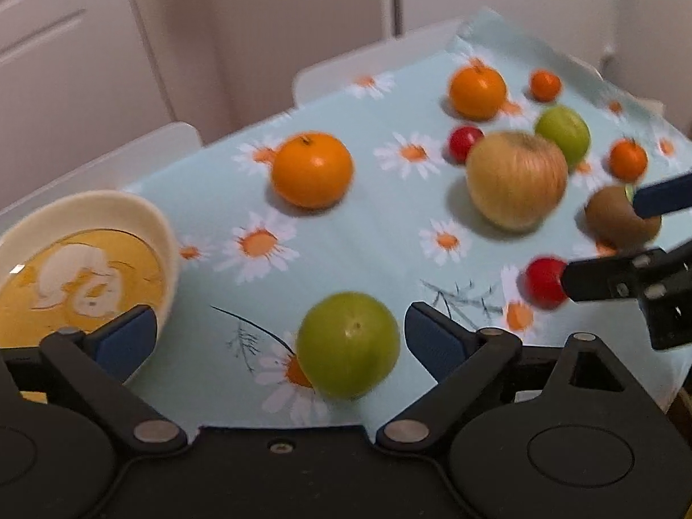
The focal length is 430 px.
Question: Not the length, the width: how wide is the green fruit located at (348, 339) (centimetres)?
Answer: I'd estimate 5.1 cm.

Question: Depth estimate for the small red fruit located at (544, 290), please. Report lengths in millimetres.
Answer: I'd say 215 mm.

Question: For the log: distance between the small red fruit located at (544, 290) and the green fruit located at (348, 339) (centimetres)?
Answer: I'd say 13.0 cm.

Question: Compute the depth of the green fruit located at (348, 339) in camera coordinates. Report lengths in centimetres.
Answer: Maybe 18.5 cm.

